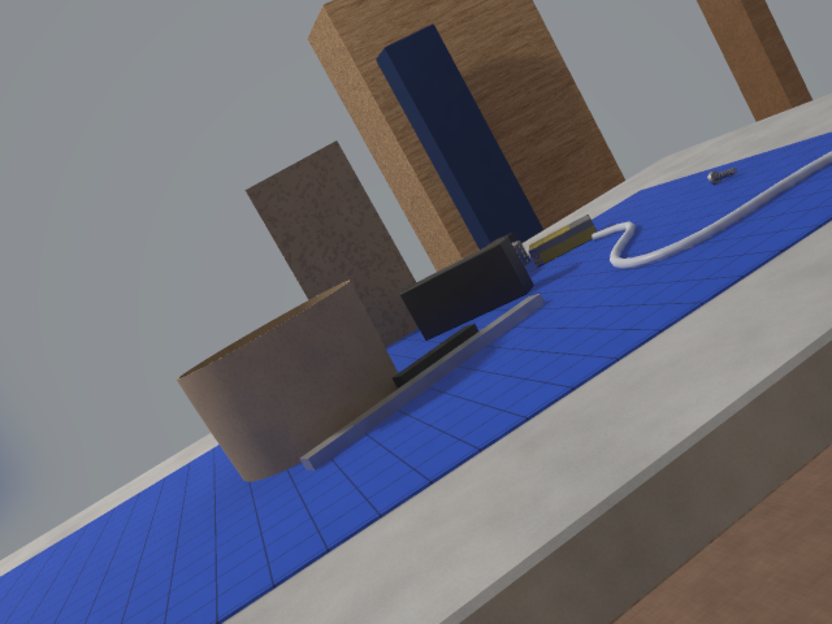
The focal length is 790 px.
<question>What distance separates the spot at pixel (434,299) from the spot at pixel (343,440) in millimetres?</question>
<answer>~185 mm.</answer>
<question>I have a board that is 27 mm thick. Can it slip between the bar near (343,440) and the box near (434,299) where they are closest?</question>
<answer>Yes.</answer>
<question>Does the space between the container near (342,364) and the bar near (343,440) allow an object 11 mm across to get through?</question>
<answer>No.</answer>
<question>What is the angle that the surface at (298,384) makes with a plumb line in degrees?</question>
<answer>~3°.</answer>
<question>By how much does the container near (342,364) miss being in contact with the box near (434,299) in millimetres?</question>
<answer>~71 mm.</answer>
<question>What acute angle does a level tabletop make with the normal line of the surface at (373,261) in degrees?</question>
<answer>~0°.</answer>
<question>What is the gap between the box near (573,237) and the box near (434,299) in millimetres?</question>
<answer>~68 mm.</answer>
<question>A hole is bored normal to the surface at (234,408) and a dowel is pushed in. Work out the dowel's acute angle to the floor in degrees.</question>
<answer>~2°.</answer>
